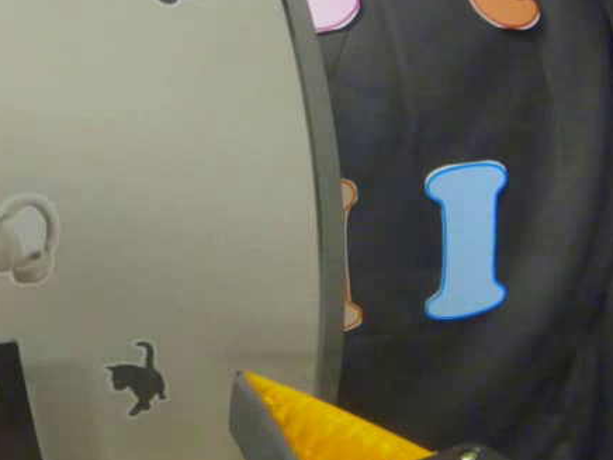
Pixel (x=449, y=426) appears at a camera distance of 0.750 m.
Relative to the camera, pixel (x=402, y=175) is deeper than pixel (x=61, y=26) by 0.565 m.
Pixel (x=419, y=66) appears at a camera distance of 0.707 m.
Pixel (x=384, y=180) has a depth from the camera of 0.721 m.
